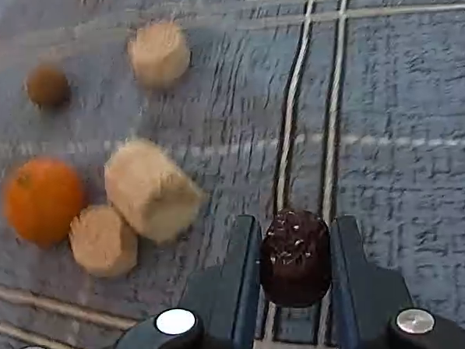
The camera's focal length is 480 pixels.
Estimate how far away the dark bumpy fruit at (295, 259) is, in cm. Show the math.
Real size ≈ 2.5 cm
Endpoints: (295, 209), (295, 308)
Size in the image = 308 − 209 = 99 px
Distance from the camera = focal length × real size ÷ size in the image = 480 × 2.5 ÷ 99 = 12.1 cm
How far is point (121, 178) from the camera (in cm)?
14.8
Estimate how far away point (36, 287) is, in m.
0.153
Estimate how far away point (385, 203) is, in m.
0.144
